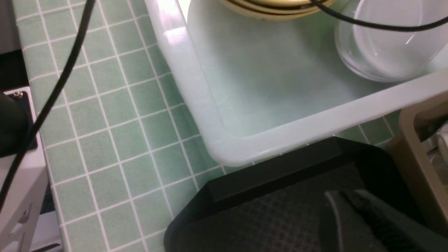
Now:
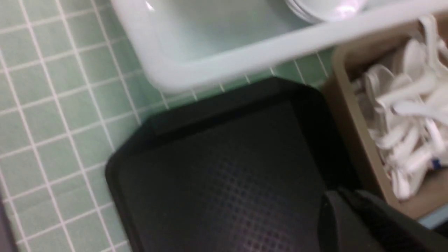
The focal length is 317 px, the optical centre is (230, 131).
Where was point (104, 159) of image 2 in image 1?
[163, 226]
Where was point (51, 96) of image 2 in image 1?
[116, 163]
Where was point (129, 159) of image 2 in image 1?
[187, 225]
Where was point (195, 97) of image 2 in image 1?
[253, 163]
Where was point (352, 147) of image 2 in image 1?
[429, 214]
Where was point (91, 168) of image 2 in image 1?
[151, 236]
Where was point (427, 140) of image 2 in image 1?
out of view
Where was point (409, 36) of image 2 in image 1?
out of view
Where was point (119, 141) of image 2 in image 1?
[178, 207]
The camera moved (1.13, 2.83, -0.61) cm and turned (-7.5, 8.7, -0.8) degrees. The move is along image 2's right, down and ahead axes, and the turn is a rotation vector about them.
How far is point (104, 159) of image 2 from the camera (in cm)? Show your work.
Match in image 1: (163, 226)
Lens distortion: small
Corrected for the turn = (163, 226) rotated by (7.5, -8.7, 0.8) degrees = (112, 184)
Shift in y = 184 - 159 = 25 px
Pixels from centre = 184 - 131 = 53 px
Depth = (focal length * move down - pixels from centre * move ahead) / shift = (317 * 2.83 - 53 * (-0.61)) / 25 = (897.11 - (-32.33)) / 25 = 929.44 / 25 = 37.2 cm
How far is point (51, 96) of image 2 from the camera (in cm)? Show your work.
Match in image 1: (116, 163)
Lens distortion: small
Corrected for the turn = (116, 163) rotated by (7.5, -8.7, 0.8) degrees = (58, 120)
Shift in y = 120 - 96 = 24 px
Pixels from centre = 120 - 131 = -11 px
Depth = (focal length * move down - pixels from centre * move ahead) / shift = (317 * 2.83 - (-11) * (-0.61)) / 24 = (897.11 - 6.71) / 24 = 890.4 / 24 = 37.1 cm
